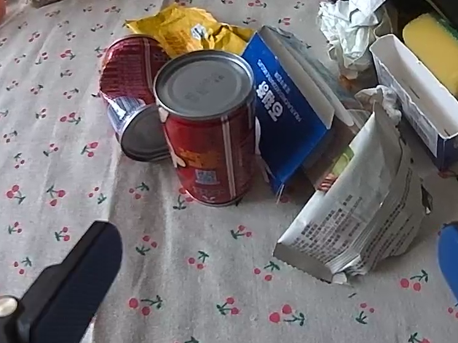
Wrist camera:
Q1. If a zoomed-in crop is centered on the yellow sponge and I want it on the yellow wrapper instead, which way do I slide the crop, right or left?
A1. left

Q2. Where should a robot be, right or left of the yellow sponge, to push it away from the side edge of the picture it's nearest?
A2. right

